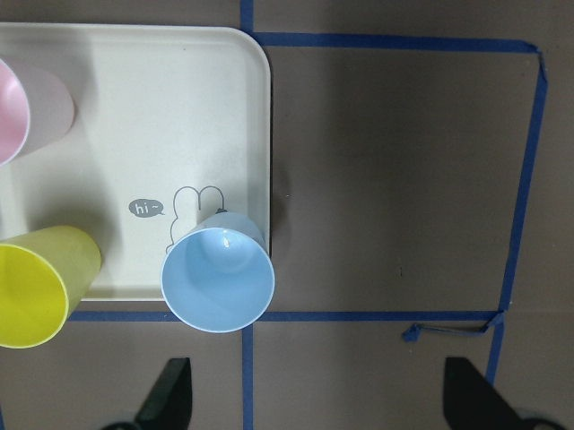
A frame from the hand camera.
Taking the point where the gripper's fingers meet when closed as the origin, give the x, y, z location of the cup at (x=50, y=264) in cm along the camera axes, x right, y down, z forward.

(-16.8, -2.6, 11.1)

